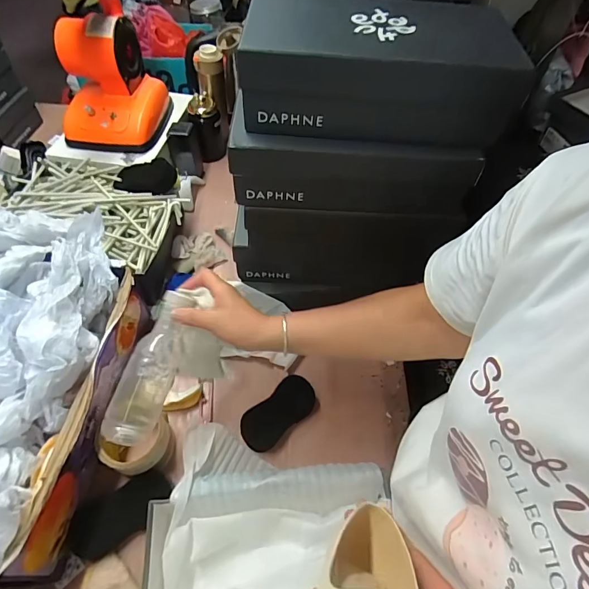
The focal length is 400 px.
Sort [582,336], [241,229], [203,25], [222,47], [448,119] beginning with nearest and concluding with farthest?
1. [582,336]
2. [448,119]
3. [241,229]
4. [222,47]
5. [203,25]

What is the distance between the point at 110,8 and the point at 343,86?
64.0cm

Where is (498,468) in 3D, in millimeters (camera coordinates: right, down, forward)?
(134, 113, 263)

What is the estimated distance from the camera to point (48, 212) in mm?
692

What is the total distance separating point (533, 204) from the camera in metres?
0.258

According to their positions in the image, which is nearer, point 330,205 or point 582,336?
point 582,336

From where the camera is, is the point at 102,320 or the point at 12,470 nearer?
the point at 12,470

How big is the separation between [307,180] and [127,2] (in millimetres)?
1015

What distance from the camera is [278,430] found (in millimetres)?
632

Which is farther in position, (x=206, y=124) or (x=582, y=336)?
(x=206, y=124)

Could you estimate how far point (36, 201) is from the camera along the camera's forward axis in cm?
71.3

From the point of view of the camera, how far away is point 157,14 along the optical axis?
3.157 ft

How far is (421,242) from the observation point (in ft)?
1.858

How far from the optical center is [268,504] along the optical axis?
520 mm

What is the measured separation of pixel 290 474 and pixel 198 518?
11.9 centimetres

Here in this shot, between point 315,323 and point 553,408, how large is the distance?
0.941ft

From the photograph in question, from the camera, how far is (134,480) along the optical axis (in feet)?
1.869

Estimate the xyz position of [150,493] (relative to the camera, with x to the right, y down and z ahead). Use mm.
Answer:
(-199, 275, 574)

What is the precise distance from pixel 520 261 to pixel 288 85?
0.925 feet

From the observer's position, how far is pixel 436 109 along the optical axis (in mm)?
406

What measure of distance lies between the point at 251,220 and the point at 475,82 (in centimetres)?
30.5

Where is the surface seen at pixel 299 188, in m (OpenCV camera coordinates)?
(0.007, -0.132, 0.482)

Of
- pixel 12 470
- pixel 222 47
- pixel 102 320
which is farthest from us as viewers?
pixel 222 47
